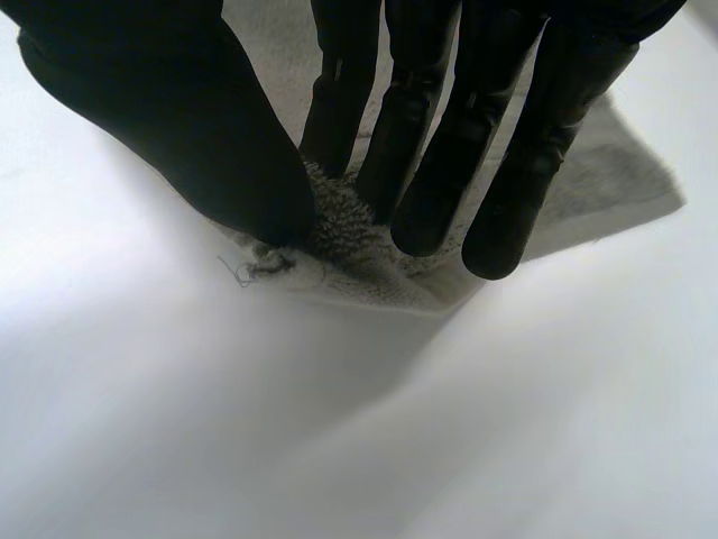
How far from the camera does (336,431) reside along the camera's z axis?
0.800 ft

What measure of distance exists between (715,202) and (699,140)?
7.9 cm

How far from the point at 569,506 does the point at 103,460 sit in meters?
0.263

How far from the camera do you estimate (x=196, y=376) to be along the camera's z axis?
9.21 inches

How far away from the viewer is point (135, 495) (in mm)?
213

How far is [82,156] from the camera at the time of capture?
0.253 metres

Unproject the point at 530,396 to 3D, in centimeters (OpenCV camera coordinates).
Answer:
(11.2, 8.4, 28.1)

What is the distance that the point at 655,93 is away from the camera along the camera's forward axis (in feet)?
1.471

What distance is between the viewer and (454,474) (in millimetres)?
254

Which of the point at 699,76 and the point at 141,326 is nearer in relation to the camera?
the point at 141,326

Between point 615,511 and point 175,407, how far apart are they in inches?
10.56

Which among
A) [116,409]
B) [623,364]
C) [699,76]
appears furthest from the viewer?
[699,76]

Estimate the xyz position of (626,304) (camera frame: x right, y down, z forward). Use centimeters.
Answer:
(20.4, 2.9, 33.0)

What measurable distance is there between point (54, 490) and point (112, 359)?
6.3 cm

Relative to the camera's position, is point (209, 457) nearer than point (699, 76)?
Yes

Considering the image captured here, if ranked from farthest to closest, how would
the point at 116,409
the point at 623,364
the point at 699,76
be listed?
the point at 699,76 > the point at 623,364 > the point at 116,409

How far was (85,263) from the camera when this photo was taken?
0.237 m

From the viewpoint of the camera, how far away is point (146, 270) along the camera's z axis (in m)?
0.243

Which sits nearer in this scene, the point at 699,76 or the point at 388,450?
the point at 388,450

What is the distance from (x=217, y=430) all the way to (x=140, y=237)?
4.49 inches

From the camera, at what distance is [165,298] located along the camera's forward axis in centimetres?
24.1

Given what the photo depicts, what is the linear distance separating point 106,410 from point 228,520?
82 mm

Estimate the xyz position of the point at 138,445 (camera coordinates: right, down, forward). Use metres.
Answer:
(-0.108, 0.090, 0.219)
